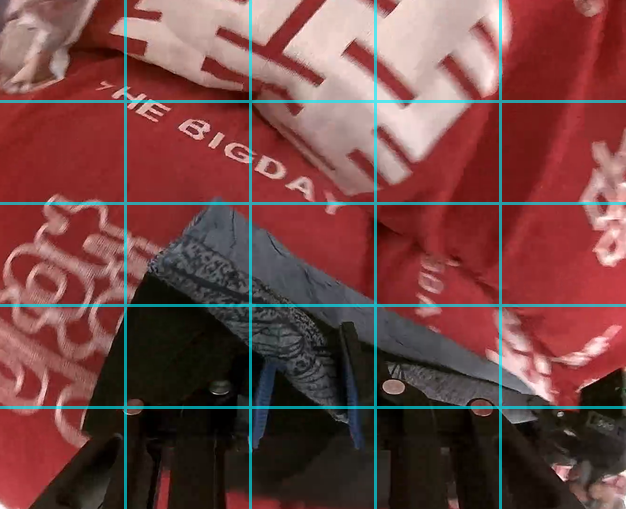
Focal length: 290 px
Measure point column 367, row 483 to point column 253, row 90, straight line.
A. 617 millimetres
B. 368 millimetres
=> B
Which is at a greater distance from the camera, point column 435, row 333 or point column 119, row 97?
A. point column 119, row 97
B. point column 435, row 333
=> B
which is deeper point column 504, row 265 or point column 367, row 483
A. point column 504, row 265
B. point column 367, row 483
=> A
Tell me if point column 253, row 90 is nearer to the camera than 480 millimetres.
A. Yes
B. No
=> A
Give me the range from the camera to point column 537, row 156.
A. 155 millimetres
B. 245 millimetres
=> B
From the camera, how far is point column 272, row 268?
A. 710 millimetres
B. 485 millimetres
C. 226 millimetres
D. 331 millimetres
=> C
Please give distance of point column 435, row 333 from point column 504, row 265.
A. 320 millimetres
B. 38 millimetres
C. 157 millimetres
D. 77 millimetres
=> C
